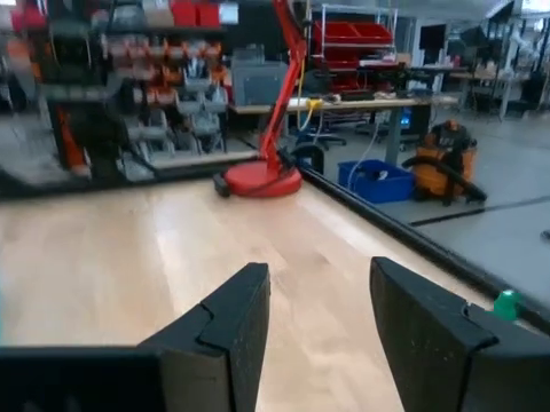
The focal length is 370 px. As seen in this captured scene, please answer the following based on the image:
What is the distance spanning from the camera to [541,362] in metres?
0.044

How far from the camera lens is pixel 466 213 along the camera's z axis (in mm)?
2772

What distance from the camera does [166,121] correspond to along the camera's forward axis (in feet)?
7.664

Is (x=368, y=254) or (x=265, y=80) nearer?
(x=368, y=254)

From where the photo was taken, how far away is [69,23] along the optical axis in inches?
19.22

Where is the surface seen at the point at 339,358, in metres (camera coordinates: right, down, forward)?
(0.054, 0.128, 0.309)

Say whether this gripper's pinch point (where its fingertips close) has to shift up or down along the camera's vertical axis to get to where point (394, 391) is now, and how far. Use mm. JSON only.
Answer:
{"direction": "down", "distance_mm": 123}

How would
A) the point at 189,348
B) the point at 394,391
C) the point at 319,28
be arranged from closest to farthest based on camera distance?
the point at 189,348 → the point at 394,391 → the point at 319,28

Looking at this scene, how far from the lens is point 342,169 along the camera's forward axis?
9.968 ft

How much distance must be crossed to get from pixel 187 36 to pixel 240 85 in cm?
40.4

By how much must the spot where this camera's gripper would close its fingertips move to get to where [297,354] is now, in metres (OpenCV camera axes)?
(0.006, 0.108, 0.206)

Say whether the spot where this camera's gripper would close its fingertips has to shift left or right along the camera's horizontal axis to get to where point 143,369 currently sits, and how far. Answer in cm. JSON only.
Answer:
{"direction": "left", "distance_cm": 2.6}

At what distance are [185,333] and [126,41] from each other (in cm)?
243.9

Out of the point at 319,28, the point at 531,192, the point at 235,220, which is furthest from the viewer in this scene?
the point at 319,28

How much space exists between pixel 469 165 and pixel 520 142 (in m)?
2.524

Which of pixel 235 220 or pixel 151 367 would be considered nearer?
pixel 151 367

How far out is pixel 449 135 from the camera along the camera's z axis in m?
2.827

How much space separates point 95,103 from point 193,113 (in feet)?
6.134

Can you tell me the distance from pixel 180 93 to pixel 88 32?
1.856 m

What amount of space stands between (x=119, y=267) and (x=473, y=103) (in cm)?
572.7

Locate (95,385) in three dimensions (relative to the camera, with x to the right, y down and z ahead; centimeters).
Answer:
(-1.7, 1.7, 3.6)

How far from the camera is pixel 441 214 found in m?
2.755

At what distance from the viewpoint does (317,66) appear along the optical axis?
10.162 feet

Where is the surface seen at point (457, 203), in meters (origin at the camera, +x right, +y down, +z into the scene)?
(1.481, -0.023, 2.960)

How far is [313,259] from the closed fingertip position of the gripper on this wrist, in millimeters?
354

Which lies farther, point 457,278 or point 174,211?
point 174,211

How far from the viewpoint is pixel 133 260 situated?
46.0cm
